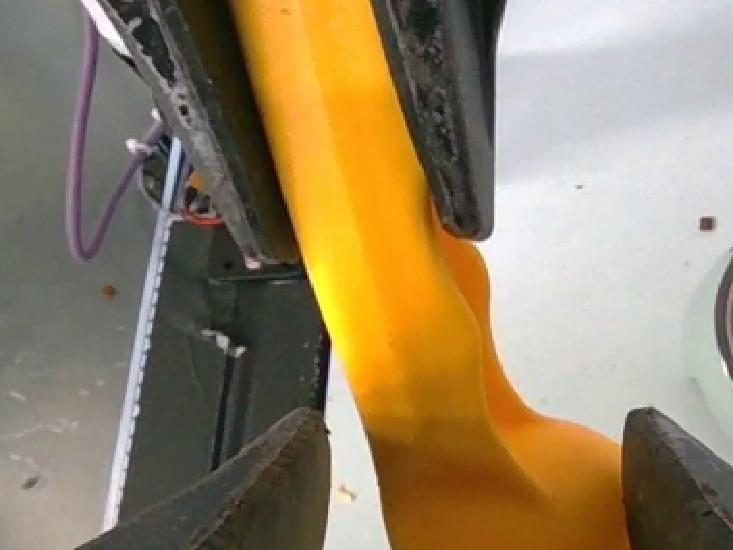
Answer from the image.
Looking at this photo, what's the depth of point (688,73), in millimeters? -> 539 millimeters.
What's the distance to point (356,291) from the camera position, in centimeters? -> 12.9 centimeters.
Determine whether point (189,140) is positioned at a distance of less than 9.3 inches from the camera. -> Yes.
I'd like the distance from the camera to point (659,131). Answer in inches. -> 20.9 inches.
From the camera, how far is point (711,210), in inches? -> 19.7 inches.
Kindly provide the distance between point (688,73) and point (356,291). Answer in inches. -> 18.7 inches.
